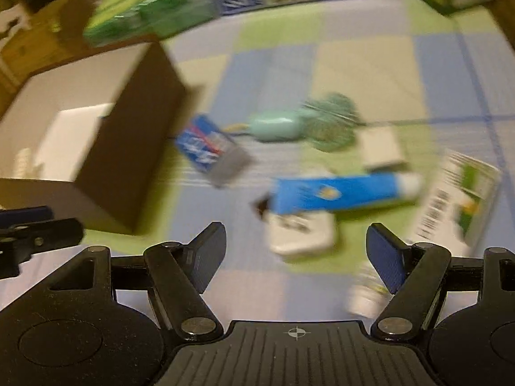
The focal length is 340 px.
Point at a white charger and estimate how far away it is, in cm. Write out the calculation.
Pixel: (302, 233)
Edges: (266, 235), (337, 235)
Size in pixels = 337 - 266 = 71 px
Actual size ≈ 6.5 cm
Distance = focal length · actual size / size in pixels = 340 · 6.5 / 71 = 31.1 cm
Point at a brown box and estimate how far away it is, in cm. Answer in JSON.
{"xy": [127, 143], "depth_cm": 36.0}
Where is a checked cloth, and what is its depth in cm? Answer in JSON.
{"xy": [387, 71], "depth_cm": 43.7}
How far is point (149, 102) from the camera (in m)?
0.402
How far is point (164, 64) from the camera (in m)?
0.434
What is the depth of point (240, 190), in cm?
37.5
